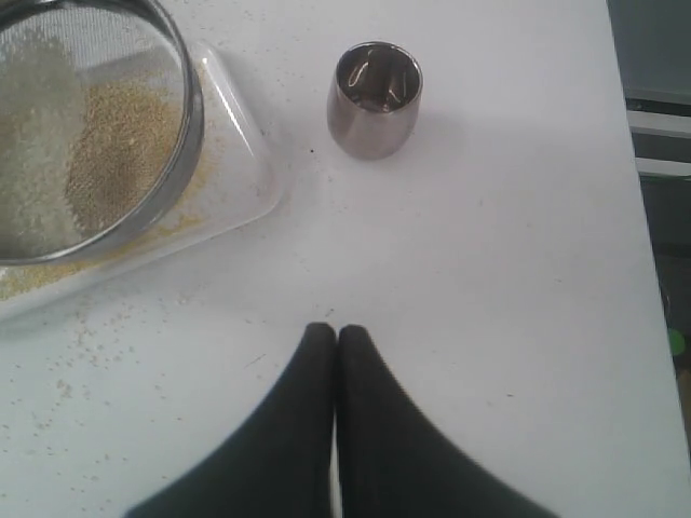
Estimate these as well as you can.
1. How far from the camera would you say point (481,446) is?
366 mm
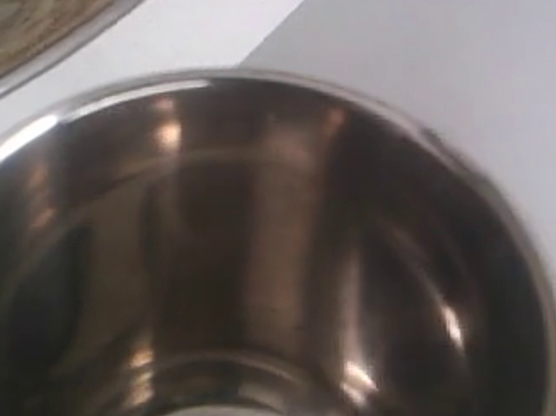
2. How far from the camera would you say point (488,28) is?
891 mm
